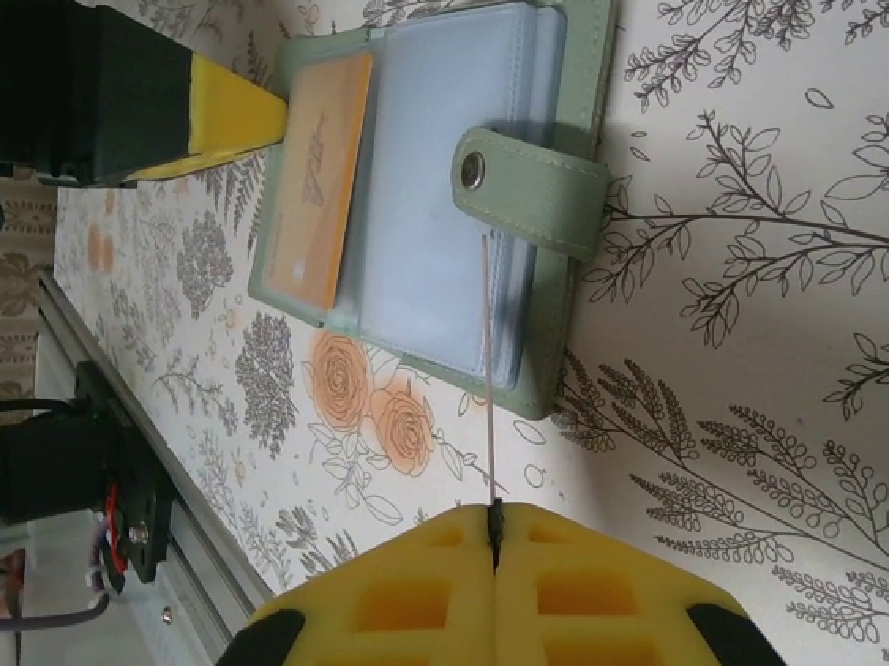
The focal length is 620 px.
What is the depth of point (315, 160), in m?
0.219
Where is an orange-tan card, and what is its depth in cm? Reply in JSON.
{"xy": [329, 92], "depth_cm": 21.6}
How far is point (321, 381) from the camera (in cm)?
23.6
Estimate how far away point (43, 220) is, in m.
0.620
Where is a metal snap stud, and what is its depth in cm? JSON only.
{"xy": [472, 168], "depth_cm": 15.3}
